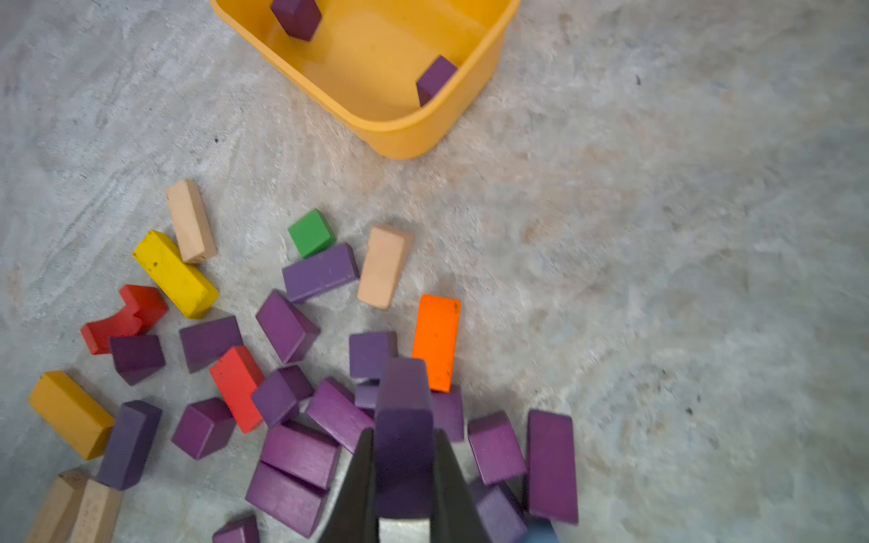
<question>Longest side of the small purple brick at (291, 332) — how long?</question>
<answer>2.0 inches</answer>
<question>Can I get the width of the green block at (312, 236)?</question>
<answer>1.3 inches</answer>
<question>need width of the small purple brick at (291, 332)</question>
<answer>1.3 inches</answer>
<question>How long would a straight line from the small purple brick at (291, 332) to the orange block at (439, 310) be?</question>
<answer>4.7 inches</answer>
